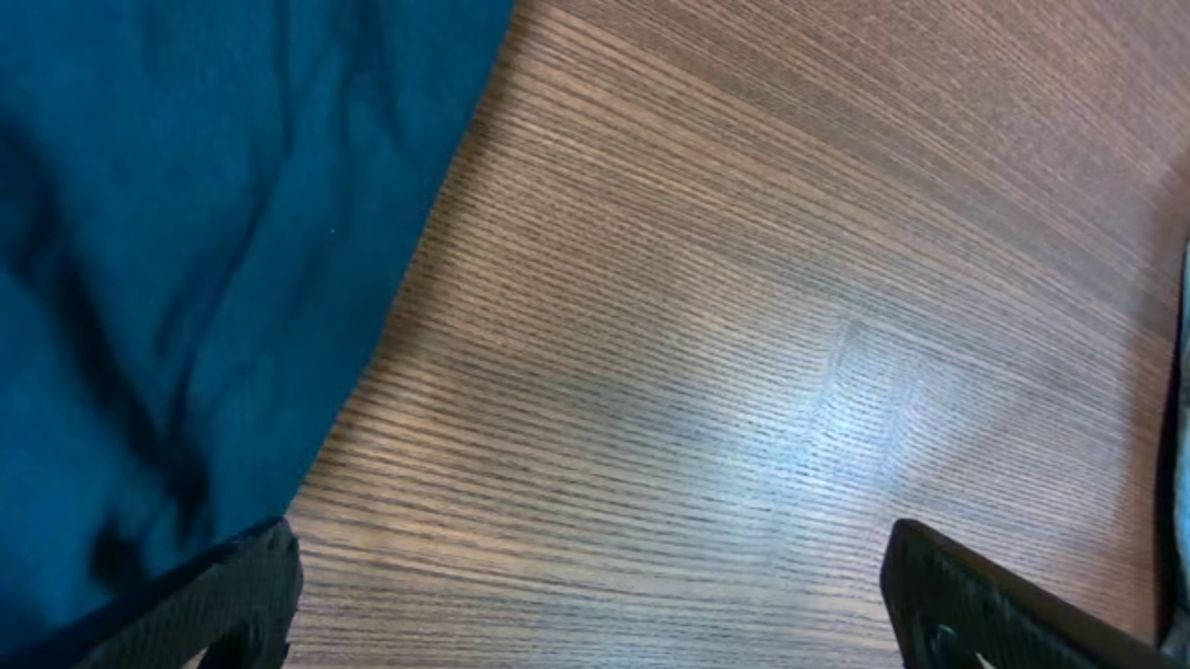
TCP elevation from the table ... 56 mm
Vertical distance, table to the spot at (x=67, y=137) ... 38 mm
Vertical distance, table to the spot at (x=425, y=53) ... 25 mm
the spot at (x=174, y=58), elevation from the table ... 36 mm
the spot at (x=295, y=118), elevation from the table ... 32 mm
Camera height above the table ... 140 mm
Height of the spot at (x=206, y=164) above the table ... 34 mm
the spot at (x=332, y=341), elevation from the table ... 24 mm
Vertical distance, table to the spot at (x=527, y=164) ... 0 mm
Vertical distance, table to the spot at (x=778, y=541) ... 0 mm
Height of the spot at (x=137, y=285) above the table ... 34 mm
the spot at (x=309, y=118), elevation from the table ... 31 mm
